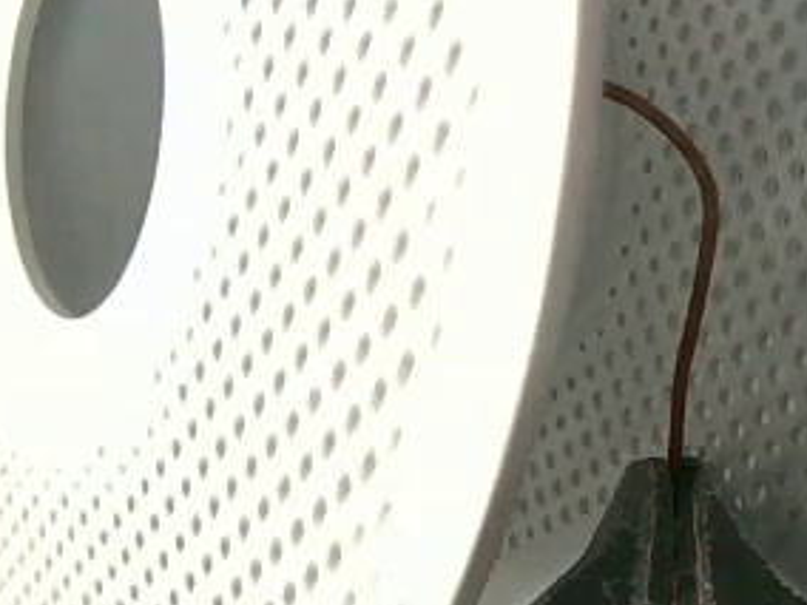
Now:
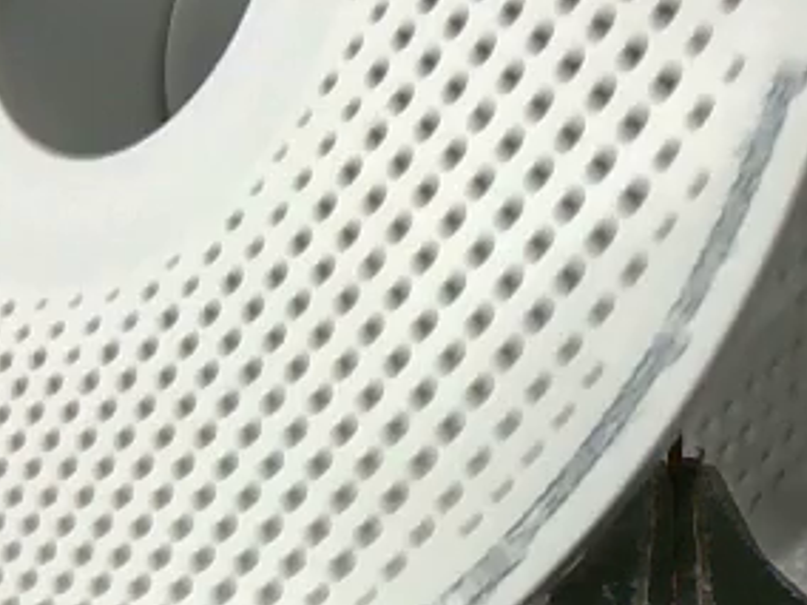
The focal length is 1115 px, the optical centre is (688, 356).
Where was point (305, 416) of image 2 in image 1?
moved
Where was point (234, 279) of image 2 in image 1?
moved
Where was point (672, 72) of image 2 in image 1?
moved
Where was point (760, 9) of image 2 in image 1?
moved
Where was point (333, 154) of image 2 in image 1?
moved
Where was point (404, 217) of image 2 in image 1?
moved
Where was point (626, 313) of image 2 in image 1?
moved
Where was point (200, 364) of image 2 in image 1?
moved
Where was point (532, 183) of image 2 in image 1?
moved
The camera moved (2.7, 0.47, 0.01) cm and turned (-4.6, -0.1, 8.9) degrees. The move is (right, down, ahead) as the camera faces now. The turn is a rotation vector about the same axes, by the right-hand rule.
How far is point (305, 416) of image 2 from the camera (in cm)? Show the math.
Same point in image 1: it moved, so can't triangulate
Depth by eye: about 11.1 cm
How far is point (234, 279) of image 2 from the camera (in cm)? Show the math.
Same point in image 1: it moved, so can't triangulate
Depth by eye: about 11.8 cm
